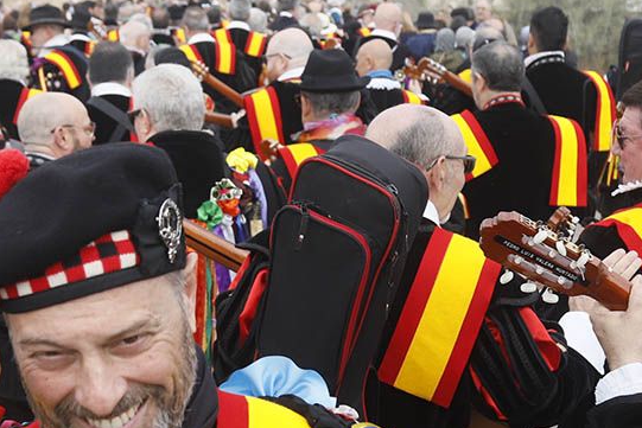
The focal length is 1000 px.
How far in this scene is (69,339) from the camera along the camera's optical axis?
63.1 inches

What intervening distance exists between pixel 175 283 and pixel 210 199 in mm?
2953

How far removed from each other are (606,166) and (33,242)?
599 centimetres

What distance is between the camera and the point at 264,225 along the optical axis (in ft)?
18.4

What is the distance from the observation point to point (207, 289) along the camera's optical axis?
333 centimetres

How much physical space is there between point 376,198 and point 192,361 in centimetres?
112

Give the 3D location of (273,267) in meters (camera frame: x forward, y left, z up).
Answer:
(2.89, 0.14, -0.16)

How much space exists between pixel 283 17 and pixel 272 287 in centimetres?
1203

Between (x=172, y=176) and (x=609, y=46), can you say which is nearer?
(x=172, y=176)

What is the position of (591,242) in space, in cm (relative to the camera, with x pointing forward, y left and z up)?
(339, -89, -10)

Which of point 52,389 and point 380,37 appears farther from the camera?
point 380,37

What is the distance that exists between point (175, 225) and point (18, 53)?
6.48 m

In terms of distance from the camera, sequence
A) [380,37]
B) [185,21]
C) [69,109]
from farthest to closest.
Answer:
[185,21]
[380,37]
[69,109]

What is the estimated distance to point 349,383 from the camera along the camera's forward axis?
2.81 metres

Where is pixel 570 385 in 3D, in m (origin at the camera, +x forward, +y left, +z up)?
(3.09, -0.75, -0.52)

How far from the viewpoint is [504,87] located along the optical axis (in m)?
6.07

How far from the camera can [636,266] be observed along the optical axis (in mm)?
2424

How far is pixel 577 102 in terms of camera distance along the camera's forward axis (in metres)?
7.08

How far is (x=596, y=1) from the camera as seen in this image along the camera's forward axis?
3373 cm

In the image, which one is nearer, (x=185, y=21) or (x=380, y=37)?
(x=380, y=37)

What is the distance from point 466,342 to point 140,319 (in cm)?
155

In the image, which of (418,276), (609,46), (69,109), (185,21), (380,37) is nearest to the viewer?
(418,276)

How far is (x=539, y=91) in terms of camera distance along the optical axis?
7.14 meters
